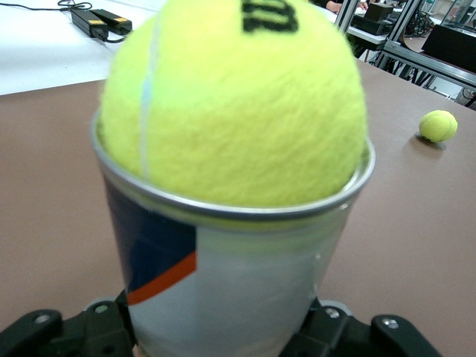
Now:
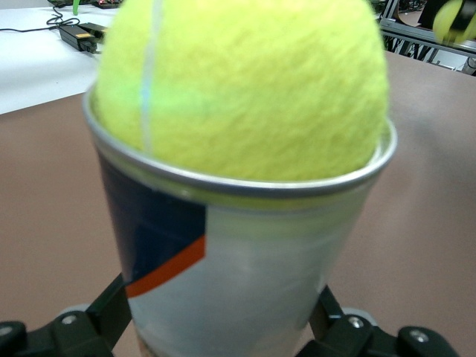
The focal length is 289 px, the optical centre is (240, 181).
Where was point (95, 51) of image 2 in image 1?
[106, 39]
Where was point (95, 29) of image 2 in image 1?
[108, 17]
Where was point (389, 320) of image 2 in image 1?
hidden
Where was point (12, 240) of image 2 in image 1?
[16, 226]
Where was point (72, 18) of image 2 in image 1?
[84, 2]
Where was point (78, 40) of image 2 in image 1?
[90, 26]
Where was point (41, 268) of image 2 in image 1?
[44, 257]
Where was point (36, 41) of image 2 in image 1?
[47, 21]
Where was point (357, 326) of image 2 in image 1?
on the gripper
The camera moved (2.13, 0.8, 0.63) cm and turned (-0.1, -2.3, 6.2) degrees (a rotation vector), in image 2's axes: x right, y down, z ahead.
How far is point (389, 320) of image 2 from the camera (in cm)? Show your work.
Match in image 1: hidden, so can't triangulate
Depth ≈ 24.8 cm
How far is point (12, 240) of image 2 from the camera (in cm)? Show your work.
Match in image 1: (16, 226)
Lens distortion: small
Without the rotation = (16, 226) rotated by (0.1, 2.3, -6.2) degrees = (40, 247)
Parallax in x = 40 - 12 = 28 px
Pixels from centre = 40 - 240 = -200 px
Depth = (focal length × move right - pixels from centre × move ahead) / parallax = (289 × 2.13 - (-200) × 0.63) / 28 = (615.57 - (-126)) / 28 = 741.57 / 28 = 26.5 cm
